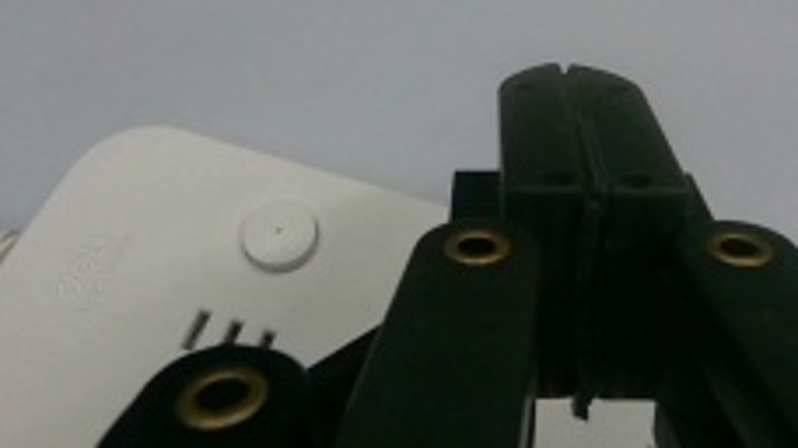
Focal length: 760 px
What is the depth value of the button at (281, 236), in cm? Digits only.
14.7

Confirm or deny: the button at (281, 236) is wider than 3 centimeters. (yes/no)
no

